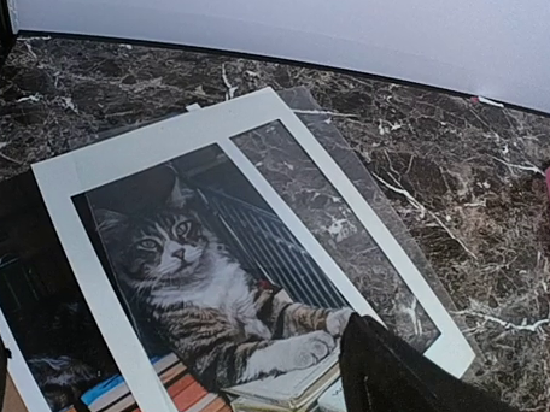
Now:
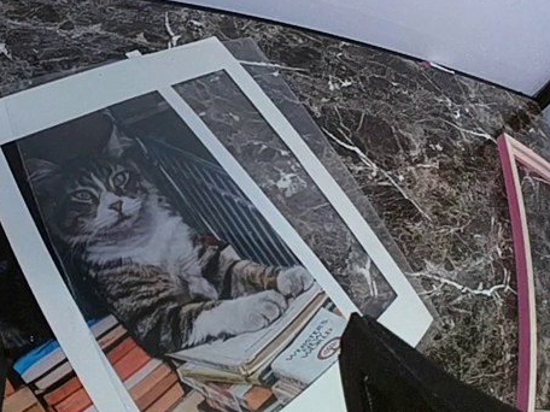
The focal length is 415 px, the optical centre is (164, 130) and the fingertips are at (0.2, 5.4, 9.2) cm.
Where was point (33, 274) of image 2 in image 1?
[101, 315]
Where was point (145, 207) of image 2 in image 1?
[205, 255]
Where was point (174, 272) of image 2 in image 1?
[231, 314]
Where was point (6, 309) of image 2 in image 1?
[76, 346]
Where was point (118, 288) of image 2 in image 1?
[180, 329]
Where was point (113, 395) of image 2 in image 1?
out of view
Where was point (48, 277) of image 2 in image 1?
[116, 318]
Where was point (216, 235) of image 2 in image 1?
[271, 280]
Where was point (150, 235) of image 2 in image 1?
[210, 280]
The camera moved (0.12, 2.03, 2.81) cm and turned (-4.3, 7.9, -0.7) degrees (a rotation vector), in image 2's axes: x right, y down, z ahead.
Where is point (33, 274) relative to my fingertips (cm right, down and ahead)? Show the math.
In image 1: (101, 315)
Lens distortion: too large to triangulate
Depth ≈ 28.7 cm
Right of the camera ≈ -9.8 cm
Down from the camera ≈ 10.8 cm
Offset = (right, down, depth) - fingertips = (-9.8, 10.8, 28.7) - (0.2, 5.4, 9.2) = (-10.0, 5.4, 19.5) cm
Would the fingertips close on that exact spot? no
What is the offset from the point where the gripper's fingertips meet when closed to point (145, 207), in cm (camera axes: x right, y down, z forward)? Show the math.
In image 1: (205, 255)
Lens distortion: too large to triangulate
Depth ≈ 33.9 cm
Right of the camera = (x - centre x) * depth / focal length = (145 - 164) * 33.9 / 415 = -1.6 cm
Down from the camera = (y - centre y) * depth / focal length = (207 - 130) * 33.9 / 415 = 6.3 cm
Offset = (right, down, depth) - fingertips = (-1.6, 6.3, 33.9) - (0.2, 5.4, 9.2) = (-1.8, 0.9, 24.7) cm
Would the fingertips close on that exact spot? no
